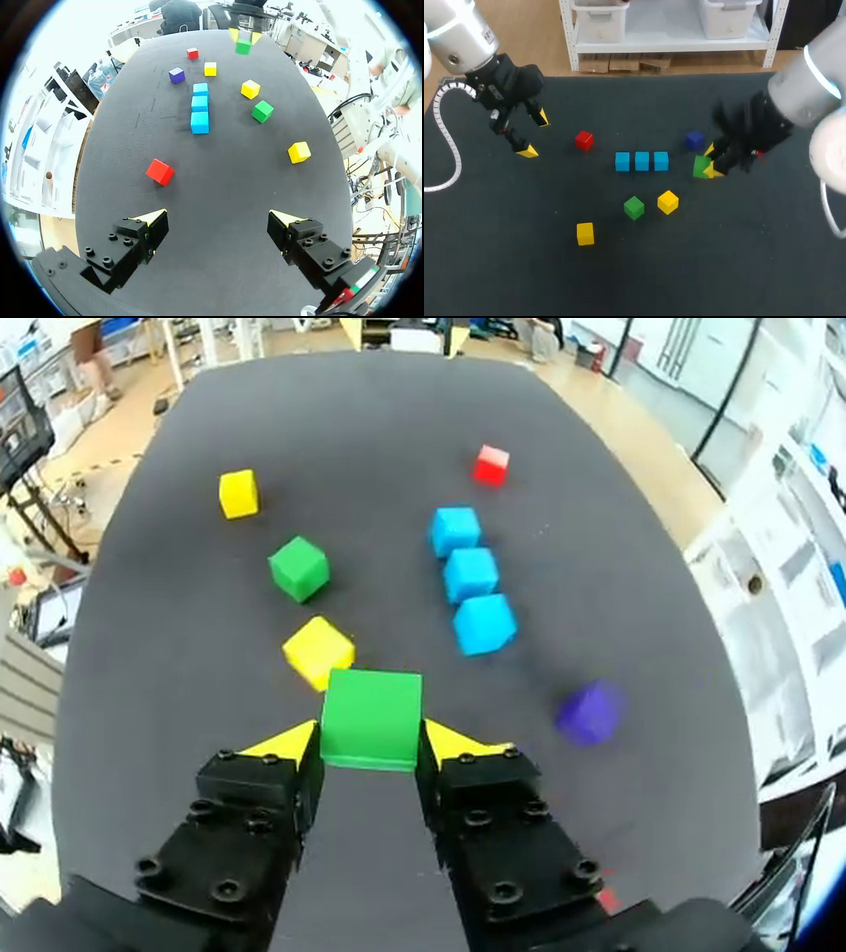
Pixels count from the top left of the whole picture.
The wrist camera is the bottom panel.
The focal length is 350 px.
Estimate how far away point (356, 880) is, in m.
0.16
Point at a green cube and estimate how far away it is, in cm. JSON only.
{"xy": [372, 716], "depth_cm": 10.0}
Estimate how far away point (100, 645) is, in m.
0.22
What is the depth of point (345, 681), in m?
0.11
